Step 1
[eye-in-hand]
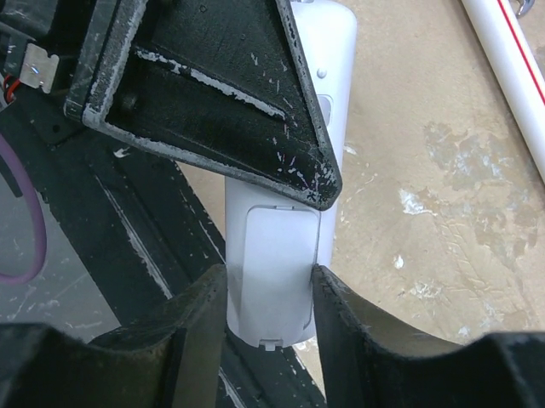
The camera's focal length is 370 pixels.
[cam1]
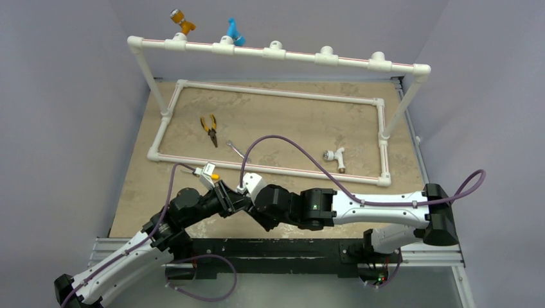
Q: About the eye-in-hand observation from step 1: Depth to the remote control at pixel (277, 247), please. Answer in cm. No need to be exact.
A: 14 cm
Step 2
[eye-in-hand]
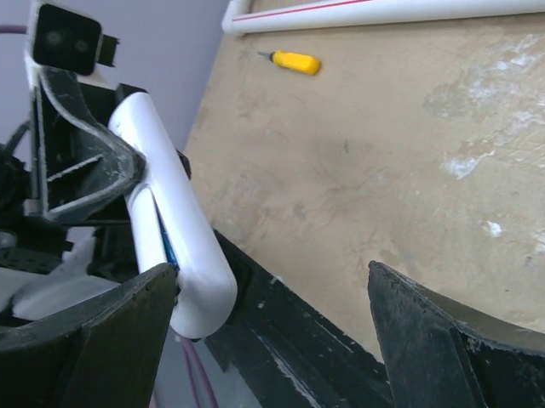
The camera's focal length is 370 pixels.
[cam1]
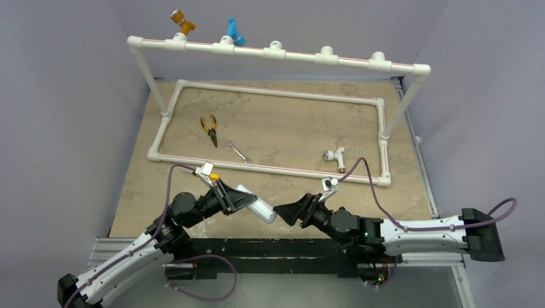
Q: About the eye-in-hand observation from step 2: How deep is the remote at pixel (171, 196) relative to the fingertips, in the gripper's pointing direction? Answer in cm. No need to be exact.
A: 4 cm
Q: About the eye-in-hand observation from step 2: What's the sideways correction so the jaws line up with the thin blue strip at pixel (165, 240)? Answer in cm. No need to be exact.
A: 5 cm to the left
